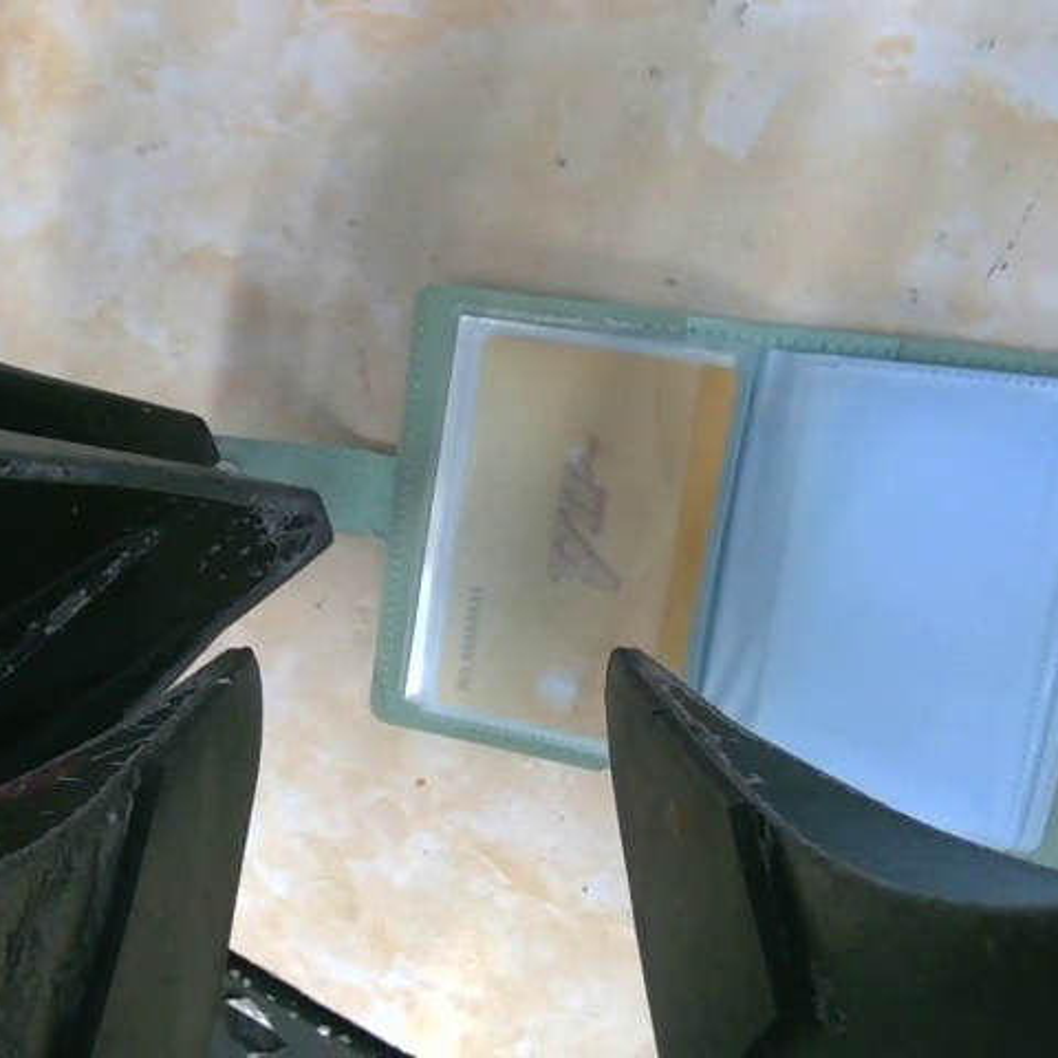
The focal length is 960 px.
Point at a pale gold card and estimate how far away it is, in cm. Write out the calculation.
Pixel: (591, 463)
Edges: (543, 728), (608, 350)
Size in the image = √((608 − 543)² + (728 − 350)²) = 384 px
True size ≈ 9.0 cm
Distance = focal length × true size ÷ size in the image = 960 × 9.0 ÷ 384 = 22.5 cm
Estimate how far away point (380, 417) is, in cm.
23.1
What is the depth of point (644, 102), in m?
0.201
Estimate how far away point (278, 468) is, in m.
0.242
